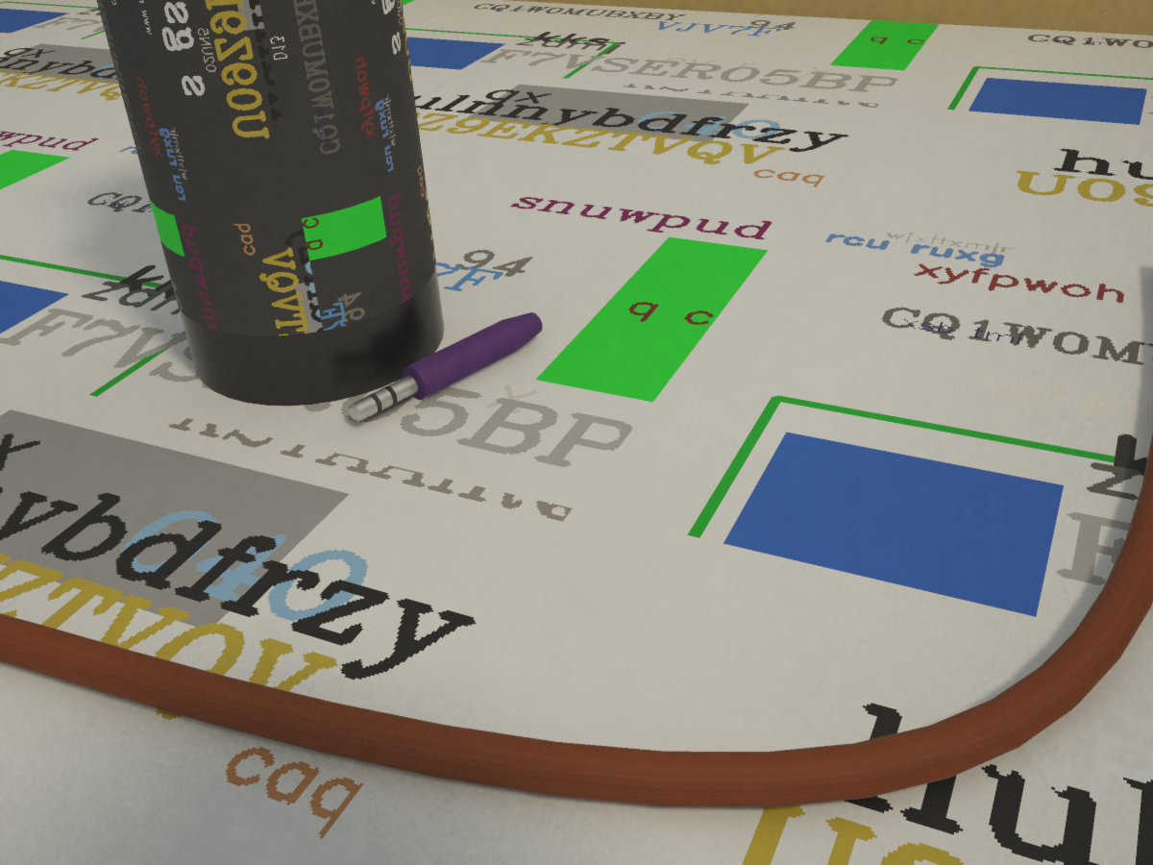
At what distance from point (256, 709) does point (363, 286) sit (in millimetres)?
90

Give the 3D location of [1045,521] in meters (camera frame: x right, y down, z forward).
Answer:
(0.072, 0.014, 0.182)

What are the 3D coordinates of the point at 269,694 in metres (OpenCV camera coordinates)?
(-0.039, 0.033, 0.151)

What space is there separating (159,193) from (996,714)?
16.0cm

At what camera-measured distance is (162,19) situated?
0.19m

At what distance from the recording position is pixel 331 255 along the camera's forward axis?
21.0 cm

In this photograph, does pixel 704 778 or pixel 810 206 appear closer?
pixel 704 778

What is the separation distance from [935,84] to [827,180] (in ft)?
0.29

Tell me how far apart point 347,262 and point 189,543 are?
57 mm

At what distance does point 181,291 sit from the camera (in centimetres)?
22.1

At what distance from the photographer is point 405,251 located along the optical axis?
22.1cm

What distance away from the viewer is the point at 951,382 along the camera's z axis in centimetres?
21.8

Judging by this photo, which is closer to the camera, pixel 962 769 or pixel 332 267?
pixel 962 769

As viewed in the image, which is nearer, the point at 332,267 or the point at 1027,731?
the point at 1027,731

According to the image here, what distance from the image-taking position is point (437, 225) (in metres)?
0.29

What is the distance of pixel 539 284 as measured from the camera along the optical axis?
0.860 feet

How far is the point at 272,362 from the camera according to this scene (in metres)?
0.22
